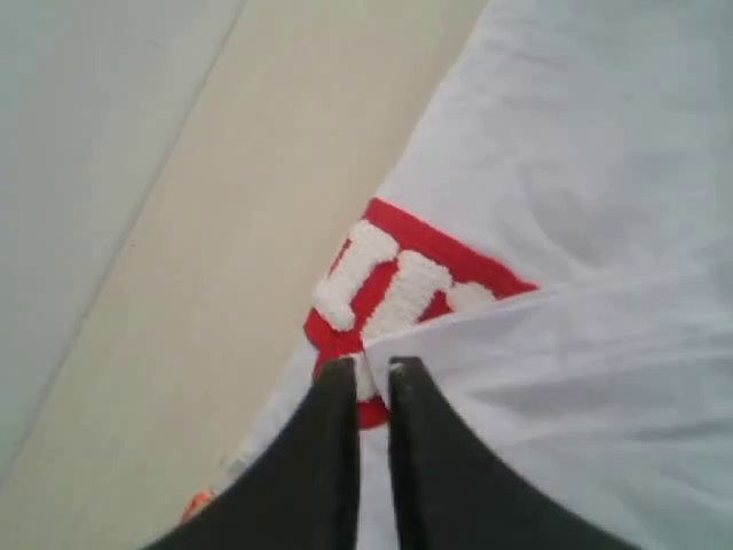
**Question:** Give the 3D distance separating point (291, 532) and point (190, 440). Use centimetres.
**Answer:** Around 27.2 cm.

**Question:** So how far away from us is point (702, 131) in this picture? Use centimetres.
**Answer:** Close to 18.9 cm.

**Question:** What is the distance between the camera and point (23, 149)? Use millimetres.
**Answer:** Roughly 320 mm.

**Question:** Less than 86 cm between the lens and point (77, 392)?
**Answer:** Yep

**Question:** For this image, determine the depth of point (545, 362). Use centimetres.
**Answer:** It's roughly 18.6 cm from the lens.

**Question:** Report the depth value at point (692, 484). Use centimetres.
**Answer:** About 15.1 cm from the camera.

